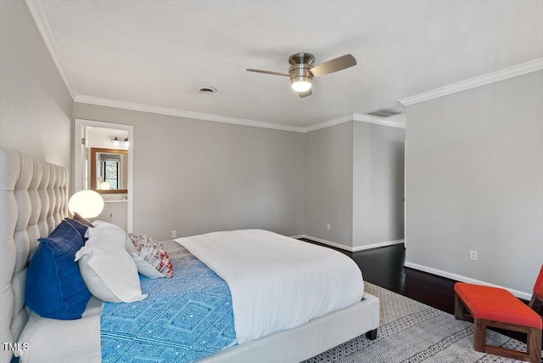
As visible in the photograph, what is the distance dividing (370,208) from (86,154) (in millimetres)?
4867

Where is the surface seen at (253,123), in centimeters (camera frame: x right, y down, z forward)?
(-35, -111, 531)

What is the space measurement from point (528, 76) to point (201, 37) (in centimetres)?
333

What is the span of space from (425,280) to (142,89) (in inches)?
172

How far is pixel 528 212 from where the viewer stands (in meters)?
2.88

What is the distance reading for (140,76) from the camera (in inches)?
123

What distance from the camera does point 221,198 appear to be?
4.98 metres

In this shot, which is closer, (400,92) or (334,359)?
(334,359)

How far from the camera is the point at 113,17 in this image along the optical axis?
2066 millimetres

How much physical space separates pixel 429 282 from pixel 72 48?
15.1ft

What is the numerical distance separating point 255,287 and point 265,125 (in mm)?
4135

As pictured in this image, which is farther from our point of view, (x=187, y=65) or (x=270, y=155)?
(x=270, y=155)

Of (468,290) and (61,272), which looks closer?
(61,272)

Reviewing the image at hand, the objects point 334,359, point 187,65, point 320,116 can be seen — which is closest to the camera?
point 334,359

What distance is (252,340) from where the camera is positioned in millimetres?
1689

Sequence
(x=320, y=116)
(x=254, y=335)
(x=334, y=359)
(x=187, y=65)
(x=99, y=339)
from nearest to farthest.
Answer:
(x=99, y=339), (x=254, y=335), (x=334, y=359), (x=187, y=65), (x=320, y=116)

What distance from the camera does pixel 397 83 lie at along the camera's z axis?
3408mm

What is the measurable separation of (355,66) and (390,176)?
309cm

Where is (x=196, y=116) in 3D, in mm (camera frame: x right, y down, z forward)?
(-1280, -1113, 4707)

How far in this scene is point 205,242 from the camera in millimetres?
2707

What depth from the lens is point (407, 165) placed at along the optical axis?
4055 mm

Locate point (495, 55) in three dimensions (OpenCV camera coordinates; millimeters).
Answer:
(2157, -1211, 2664)

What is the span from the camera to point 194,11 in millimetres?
2004
